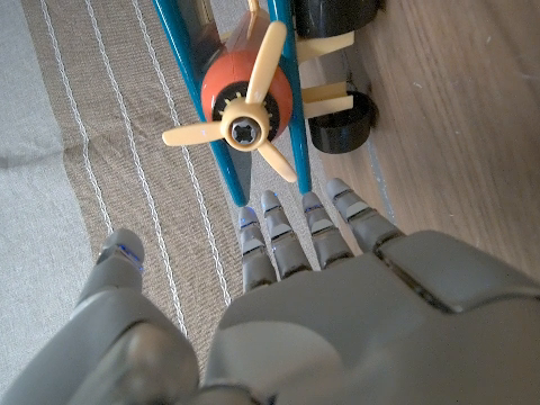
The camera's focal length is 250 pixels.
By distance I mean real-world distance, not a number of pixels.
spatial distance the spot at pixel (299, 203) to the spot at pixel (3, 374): 73 centimetres.
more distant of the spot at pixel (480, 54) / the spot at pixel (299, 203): The spot at pixel (299, 203).
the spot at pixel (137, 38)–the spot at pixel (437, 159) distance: 66 centimetres.
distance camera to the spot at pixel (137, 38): 57 centimetres.
